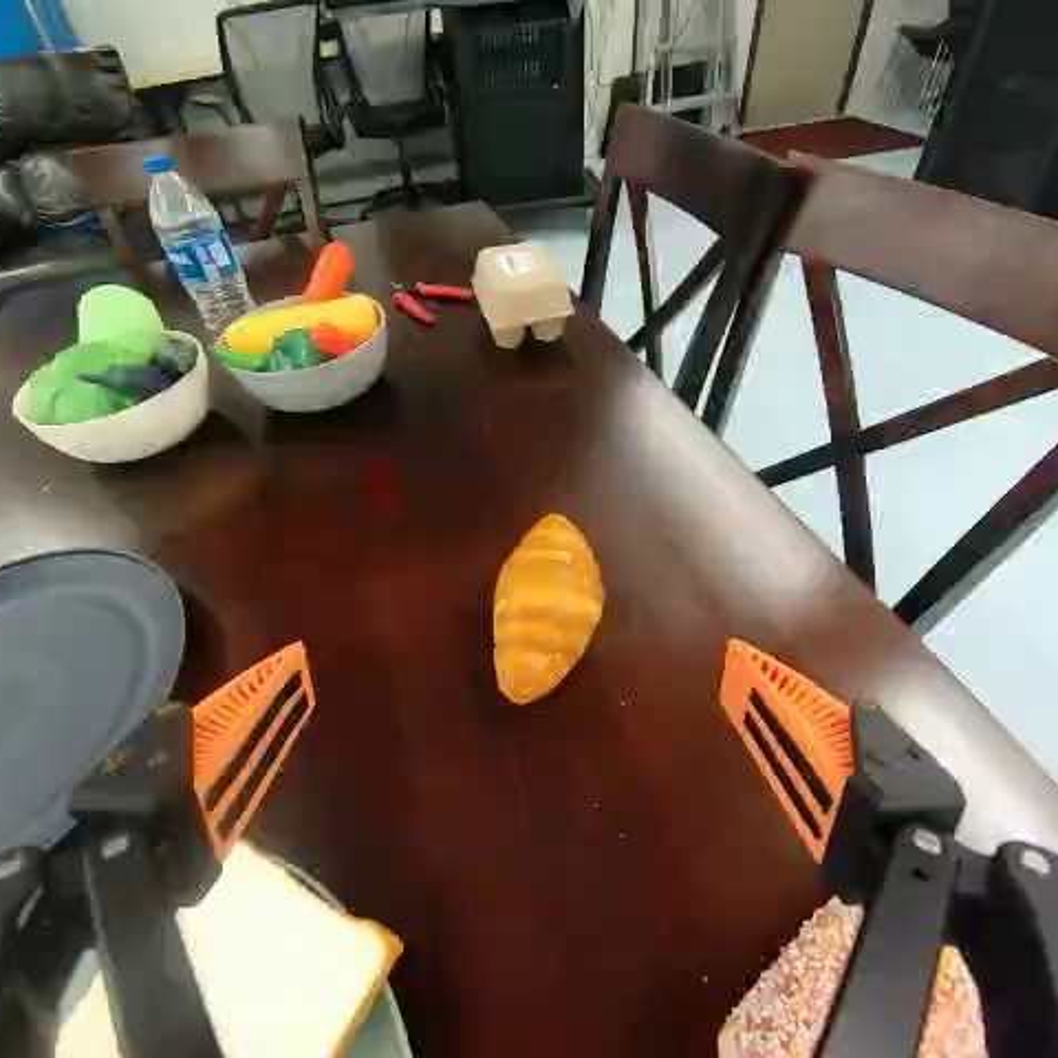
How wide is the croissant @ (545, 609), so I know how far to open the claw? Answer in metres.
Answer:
0.068
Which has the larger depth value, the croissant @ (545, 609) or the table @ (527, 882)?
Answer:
croissant
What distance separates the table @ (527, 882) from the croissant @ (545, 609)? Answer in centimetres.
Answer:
13.9
